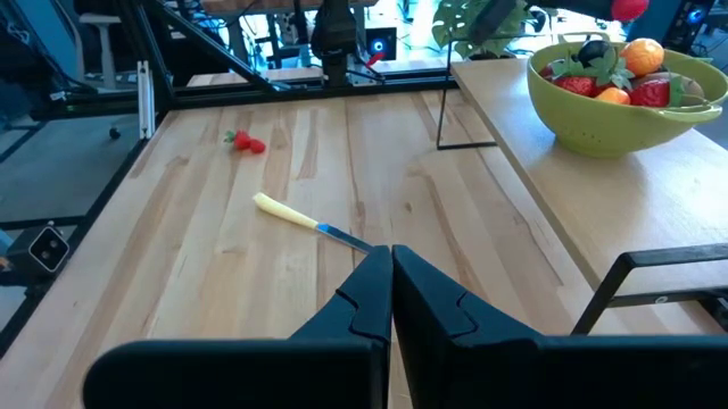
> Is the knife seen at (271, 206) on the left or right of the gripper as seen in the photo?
Pretty sure it's left.
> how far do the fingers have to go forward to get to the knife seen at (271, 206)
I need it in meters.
Around 0.383 meters forward.
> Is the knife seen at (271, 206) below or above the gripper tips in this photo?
In the photo, the knife seen at (271, 206) is above the gripper tips.
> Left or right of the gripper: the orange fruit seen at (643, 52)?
That's right.
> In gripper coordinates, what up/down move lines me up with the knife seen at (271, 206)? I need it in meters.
It's 0.128 meters down.
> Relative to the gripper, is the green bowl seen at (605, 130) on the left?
Nope
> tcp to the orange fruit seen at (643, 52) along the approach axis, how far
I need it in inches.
Approximately 8.6 inches.
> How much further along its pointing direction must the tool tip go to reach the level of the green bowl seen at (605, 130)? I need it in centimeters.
About 19.3 centimeters, forward only.
